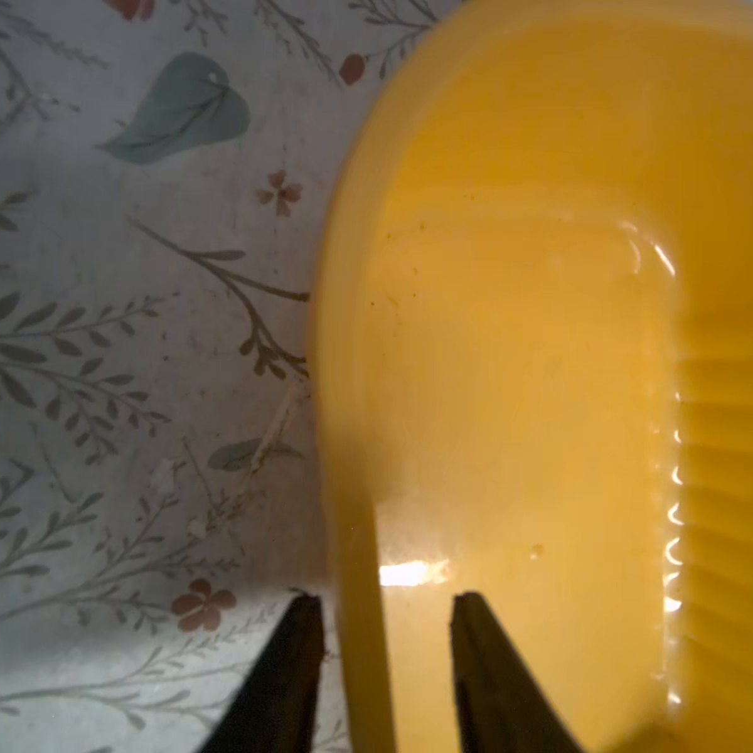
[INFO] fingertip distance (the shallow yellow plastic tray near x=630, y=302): 118 mm
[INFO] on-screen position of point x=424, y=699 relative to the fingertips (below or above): below
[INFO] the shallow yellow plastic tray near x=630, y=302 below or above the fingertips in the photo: above
